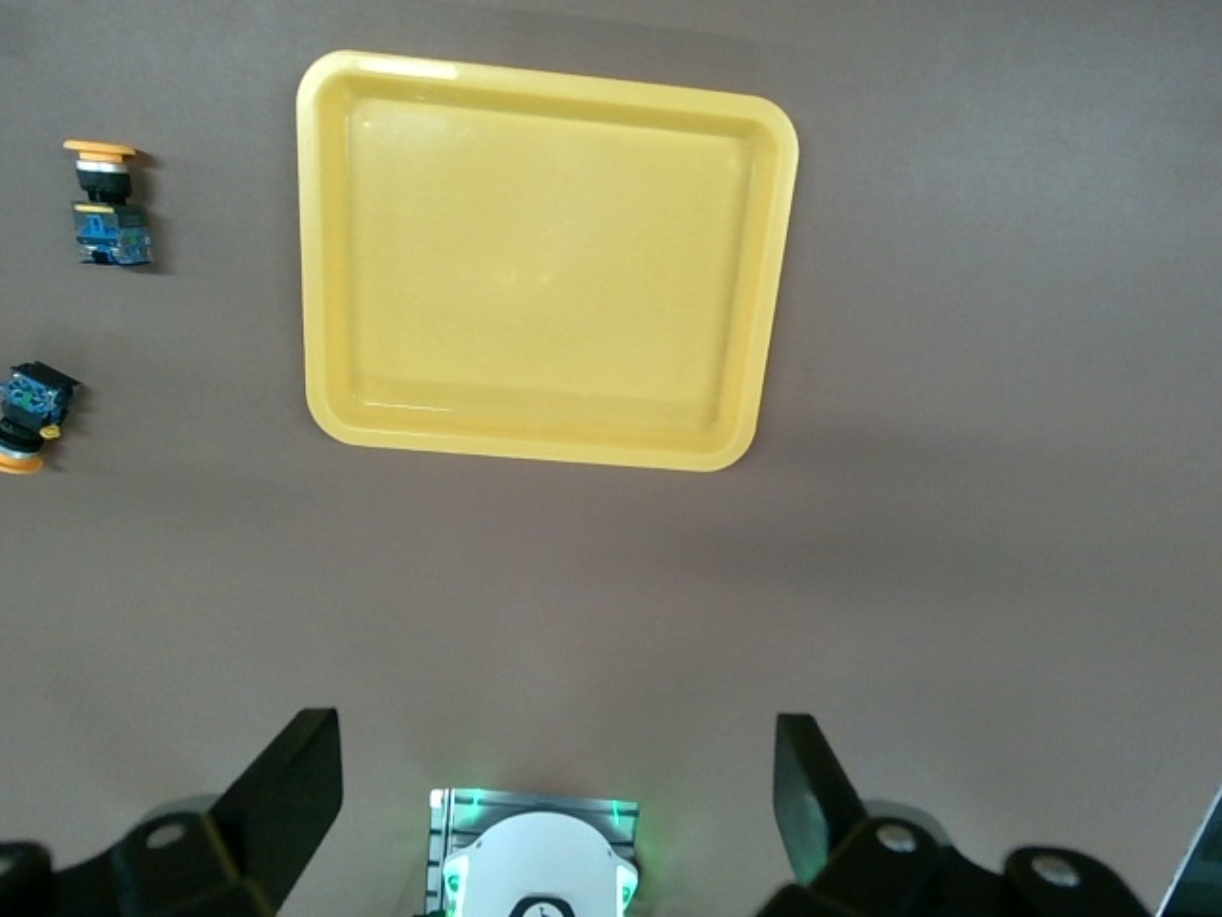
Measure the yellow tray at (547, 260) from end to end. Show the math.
Actual size: about 33.4 cm
Opposite edges: (301, 243), (778, 287)
Size in the image = sqrt((778 - 301)^2 + (287 - 243)^2) = 479 px
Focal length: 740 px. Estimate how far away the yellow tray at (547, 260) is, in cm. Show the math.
Distance = focal length * actual size / size in the image = 740 * 33.4 / 479 = 51.6 cm
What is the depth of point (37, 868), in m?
0.098
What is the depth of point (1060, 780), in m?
0.717
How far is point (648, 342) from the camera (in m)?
0.563
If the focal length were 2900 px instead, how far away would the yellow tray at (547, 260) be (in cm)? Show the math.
Distance = focal length * actual size / size in the image = 2900 * 33.4 / 479 = 202.2 cm
